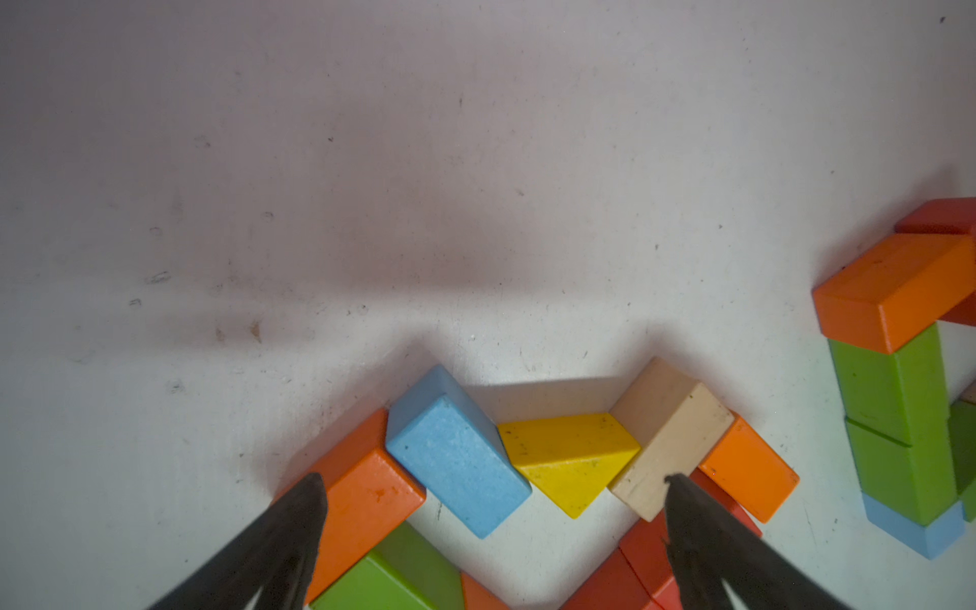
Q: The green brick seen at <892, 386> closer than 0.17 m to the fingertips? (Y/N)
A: N
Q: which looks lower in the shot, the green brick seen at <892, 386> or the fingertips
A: the fingertips
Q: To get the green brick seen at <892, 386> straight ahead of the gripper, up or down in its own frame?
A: down
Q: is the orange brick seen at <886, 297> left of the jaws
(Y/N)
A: N
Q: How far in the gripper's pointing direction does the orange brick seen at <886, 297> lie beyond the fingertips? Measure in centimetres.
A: 8.2 cm
